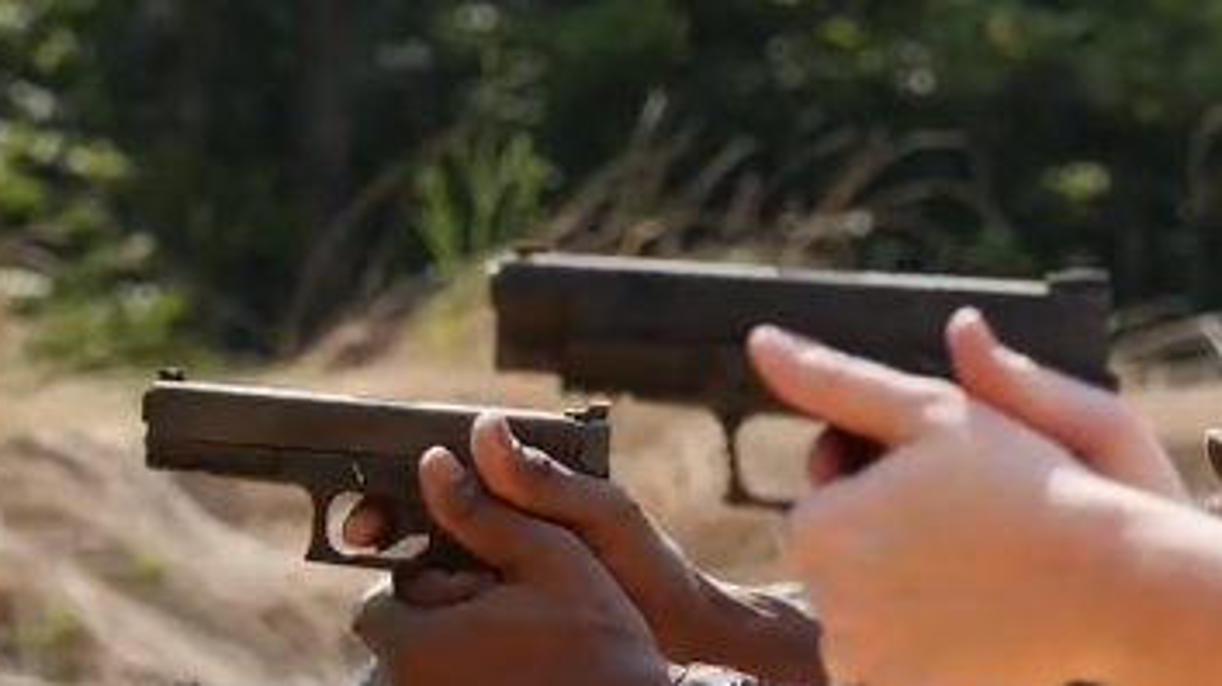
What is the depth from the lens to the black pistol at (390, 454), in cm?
333.8
